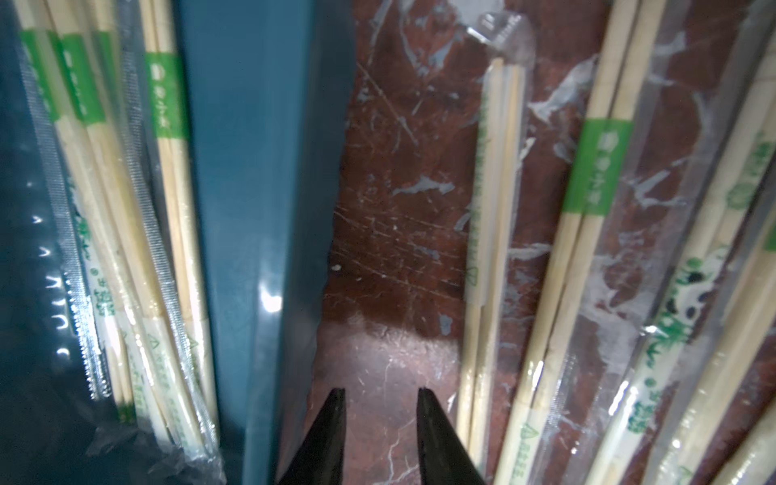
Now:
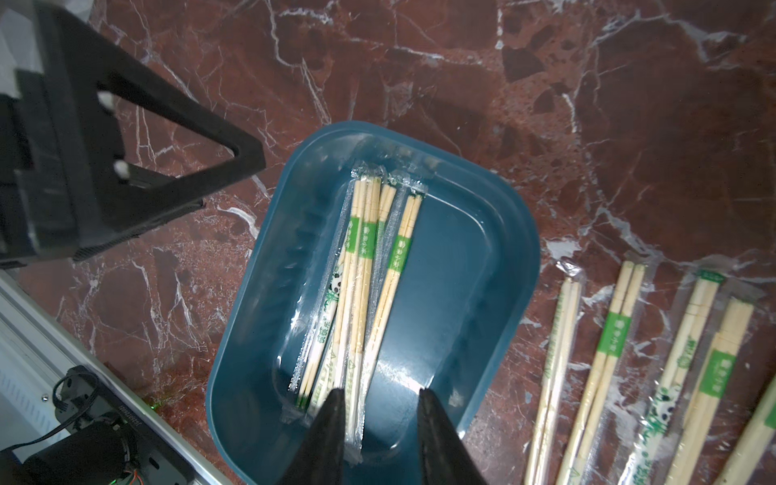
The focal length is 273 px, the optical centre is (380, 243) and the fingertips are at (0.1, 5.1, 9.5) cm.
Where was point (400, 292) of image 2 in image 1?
[204, 183]
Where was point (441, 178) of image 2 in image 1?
out of view
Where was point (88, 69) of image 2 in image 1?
out of view
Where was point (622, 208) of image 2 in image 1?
out of view
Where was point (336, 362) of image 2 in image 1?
[130, 344]
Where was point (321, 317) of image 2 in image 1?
[88, 272]
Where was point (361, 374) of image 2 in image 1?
[177, 351]
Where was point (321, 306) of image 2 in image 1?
[79, 252]
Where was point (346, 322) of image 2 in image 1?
[115, 267]
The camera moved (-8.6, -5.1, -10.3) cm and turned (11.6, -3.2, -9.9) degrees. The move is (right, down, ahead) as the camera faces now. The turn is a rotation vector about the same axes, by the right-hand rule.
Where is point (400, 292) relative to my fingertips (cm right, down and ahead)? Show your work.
Match in image 1: (204, 183)
Lens distortion: small
With the camera's turn undone = (204, 183) rotated by (-11.6, 3.2, 9.9) degrees = (237, 214)
Shift in x = 237 − 400 = -163 px
Pixels from centre = 237 − 380 = -143 px
Depth = (focal length × move right − pixels from centre × move ahead) ÷ shift = (273 × (-8.6) − (-143) × (-10.3)) ÷ (-163) = (-2347.8 − 1472.9) ÷ (-163) = -3820.7 ÷ (-163) = 23.4 cm
Right of the camera ≈ 1.7 cm
Down from the camera ≈ 3.9 cm
From the fingertips = (right, down, depth) − fingertips = (1.7, 3.9, 23.4) − (0.1, 5.1, 9.5) = (1.6, -1.2, 13.9) cm
Between the fingers? no
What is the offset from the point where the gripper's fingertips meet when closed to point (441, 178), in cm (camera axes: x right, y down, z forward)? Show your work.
Match in image 1: out of view, so can't triangulate
Depth ≈ 19.5 cm
Right of the camera ≈ 4.3 cm
Down from the camera ≈ -4.3 cm
From the fingertips = (right, down, depth) − fingertips = (4.3, -4.3, 19.5) − (0.1, 5.1, 9.5) = (4.2, -9.4, 10.0) cm
Between the fingers? no
